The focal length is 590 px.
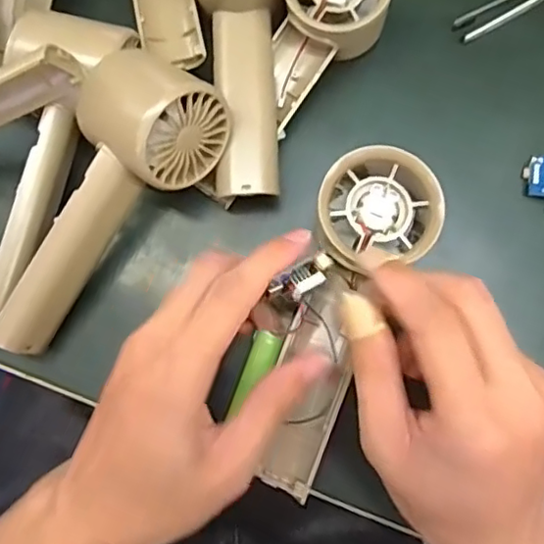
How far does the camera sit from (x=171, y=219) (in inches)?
13.94

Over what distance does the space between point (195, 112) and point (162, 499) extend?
16.1cm

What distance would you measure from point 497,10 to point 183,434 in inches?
11.25

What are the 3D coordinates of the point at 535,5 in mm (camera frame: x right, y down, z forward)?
(158, -161, 329)

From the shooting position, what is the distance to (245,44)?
30.6cm

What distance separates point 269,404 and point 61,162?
16.2 cm

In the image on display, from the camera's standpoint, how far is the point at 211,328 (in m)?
0.239

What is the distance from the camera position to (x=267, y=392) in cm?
26.0

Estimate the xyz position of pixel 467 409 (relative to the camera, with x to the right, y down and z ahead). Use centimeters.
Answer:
(6.9, 4.5, 22.1)

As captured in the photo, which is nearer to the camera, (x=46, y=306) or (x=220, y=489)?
(x=220, y=489)

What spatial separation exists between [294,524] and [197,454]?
10.64 inches

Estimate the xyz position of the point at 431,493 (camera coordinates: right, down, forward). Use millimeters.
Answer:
(59, 78, 240)

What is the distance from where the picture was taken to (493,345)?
0.226m

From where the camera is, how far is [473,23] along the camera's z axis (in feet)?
1.080

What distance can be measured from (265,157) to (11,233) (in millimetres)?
131

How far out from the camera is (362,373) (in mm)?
249

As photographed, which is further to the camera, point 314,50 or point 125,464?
point 314,50

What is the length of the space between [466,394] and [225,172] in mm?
153

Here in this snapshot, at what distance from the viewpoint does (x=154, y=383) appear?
0.242m

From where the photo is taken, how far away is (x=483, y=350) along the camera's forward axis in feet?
0.742
